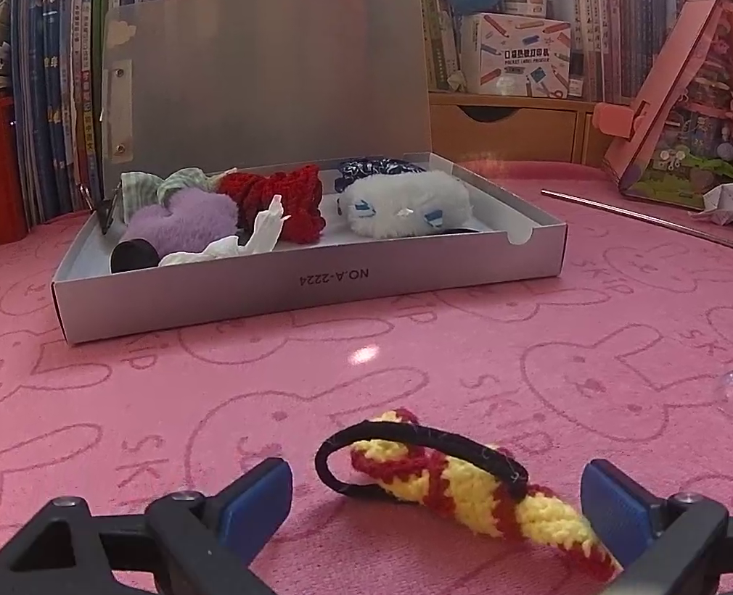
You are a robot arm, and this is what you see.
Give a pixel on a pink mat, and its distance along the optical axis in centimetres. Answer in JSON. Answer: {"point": [510, 348], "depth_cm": 25.0}
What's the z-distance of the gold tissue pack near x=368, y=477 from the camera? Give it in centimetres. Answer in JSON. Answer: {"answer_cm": null}
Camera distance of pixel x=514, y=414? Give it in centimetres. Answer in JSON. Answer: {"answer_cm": 20.4}
